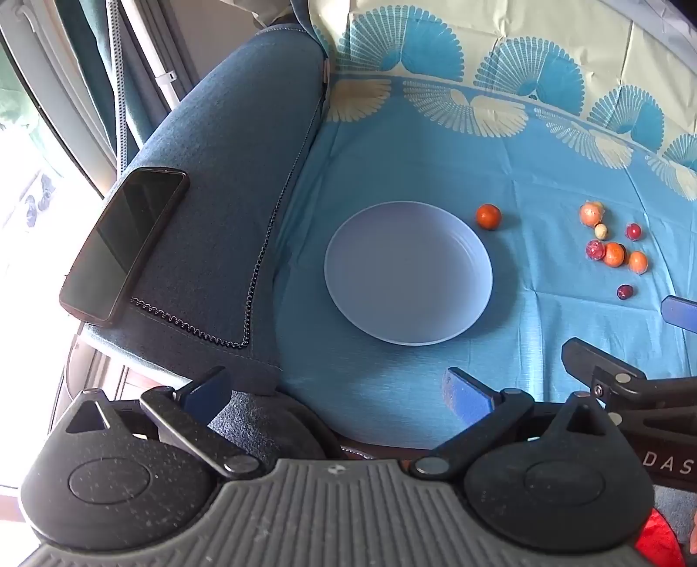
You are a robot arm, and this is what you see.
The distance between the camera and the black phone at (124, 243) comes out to 9.2 inches.
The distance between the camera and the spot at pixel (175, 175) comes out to 10.6 inches.
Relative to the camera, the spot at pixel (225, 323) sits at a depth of 11.3 inches.
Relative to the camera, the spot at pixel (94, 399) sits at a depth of 3.0 inches.
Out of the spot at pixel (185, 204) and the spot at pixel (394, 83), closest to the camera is the spot at pixel (185, 204).
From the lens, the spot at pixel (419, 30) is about 18.4 inches away.
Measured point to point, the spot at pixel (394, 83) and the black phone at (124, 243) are 23.3 inches apart.
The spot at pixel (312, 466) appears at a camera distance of 2.4 inches.
